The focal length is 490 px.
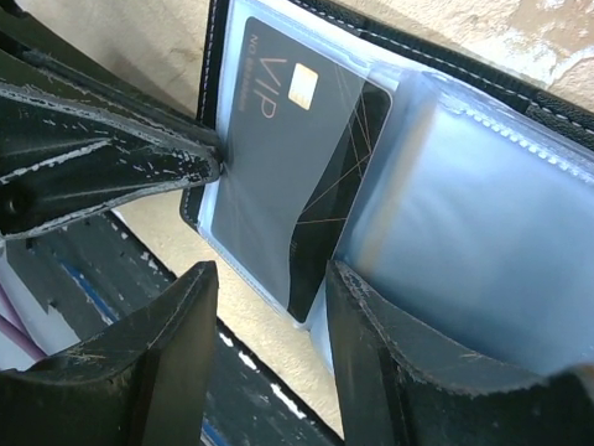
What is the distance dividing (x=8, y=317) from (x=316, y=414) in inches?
12.73

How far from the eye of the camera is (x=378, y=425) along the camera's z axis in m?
0.08

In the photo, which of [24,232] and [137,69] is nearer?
[24,232]

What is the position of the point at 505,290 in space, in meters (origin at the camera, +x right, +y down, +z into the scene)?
(0.047, 0.015, 0.113)

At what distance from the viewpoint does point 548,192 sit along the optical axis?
0.10 meters

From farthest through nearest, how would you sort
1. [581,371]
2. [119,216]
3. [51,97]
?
[119,216], [51,97], [581,371]

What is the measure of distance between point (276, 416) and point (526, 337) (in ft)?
0.39

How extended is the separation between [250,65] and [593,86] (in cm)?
8.9

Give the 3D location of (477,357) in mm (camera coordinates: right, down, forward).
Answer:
(29, 22, 80)

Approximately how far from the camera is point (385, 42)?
0.403 ft

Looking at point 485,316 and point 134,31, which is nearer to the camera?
point 485,316

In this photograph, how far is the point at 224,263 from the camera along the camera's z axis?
0.20 metres

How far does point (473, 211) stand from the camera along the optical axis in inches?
4.48

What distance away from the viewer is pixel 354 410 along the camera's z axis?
10.4 cm

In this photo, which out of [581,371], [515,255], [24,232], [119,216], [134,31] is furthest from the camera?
[119,216]

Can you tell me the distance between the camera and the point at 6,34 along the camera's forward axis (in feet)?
0.45

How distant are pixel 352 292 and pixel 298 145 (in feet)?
0.16

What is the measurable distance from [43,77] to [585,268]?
14.8 centimetres

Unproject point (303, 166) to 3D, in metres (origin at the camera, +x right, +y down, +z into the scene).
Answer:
(0.002, -0.016, 0.142)

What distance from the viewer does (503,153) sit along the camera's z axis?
0.350 ft

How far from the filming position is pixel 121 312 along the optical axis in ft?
0.88

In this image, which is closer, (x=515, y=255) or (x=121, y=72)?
(x=515, y=255)

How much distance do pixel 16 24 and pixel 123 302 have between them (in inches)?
6.27
